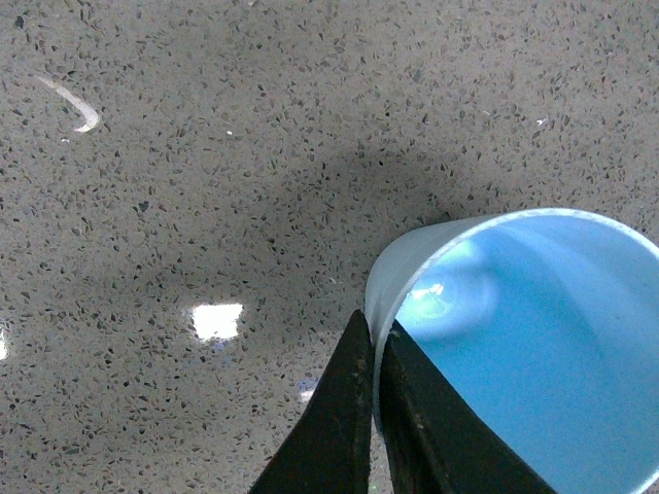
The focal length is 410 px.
[INFO] the held blue cup at (x=535, y=351) depth from viewpoint: 14.1cm
[INFO] pixel (x=424, y=369) z-depth: 7.8cm
[INFO] nearer the camera, pixel (x=170, y=38) or pixel (x=282, y=465): Pixel (x=282, y=465)
[INFO] camera proximity pixel (x=532, y=62) vs pixel (x=108, y=60): Pixel (x=108, y=60)
